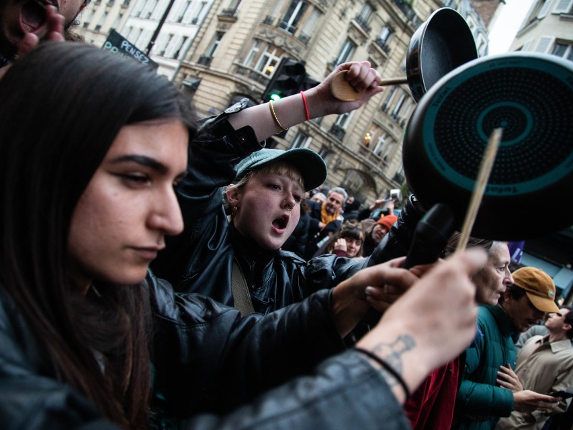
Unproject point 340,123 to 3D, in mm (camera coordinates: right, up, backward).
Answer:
(3811, 6382, -27804)

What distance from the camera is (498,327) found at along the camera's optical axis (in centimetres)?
314

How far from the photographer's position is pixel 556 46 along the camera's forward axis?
2236 centimetres

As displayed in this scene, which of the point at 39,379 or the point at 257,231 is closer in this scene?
the point at 39,379

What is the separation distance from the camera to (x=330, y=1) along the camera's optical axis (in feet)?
79.6

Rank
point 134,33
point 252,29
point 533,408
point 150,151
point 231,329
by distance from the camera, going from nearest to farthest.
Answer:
point 150,151
point 231,329
point 533,408
point 252,29
point 134,33

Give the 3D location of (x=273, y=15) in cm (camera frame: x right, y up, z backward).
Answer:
(-77, 1195, -2378)

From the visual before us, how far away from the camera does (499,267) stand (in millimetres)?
2743

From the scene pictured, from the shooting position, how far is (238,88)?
2342cm

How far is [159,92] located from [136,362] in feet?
2.51

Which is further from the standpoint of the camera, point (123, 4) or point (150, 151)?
point (123, 4)

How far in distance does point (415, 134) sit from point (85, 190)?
32.1 inches

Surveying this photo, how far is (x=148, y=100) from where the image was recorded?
101 cm

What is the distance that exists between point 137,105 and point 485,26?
43.6 m

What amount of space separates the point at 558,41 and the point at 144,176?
27.9m

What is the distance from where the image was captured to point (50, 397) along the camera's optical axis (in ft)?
2.10

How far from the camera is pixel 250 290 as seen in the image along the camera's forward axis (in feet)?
6.59

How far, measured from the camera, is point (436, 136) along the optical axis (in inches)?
38.7

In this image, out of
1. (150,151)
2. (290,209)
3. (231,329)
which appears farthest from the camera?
(290,209)

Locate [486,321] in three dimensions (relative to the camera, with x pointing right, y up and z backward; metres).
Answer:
(1.52, -0.81, -3.02)

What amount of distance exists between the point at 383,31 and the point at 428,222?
30.6 metres

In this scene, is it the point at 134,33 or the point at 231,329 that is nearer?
the point at 231,329

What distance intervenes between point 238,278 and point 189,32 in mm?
28952
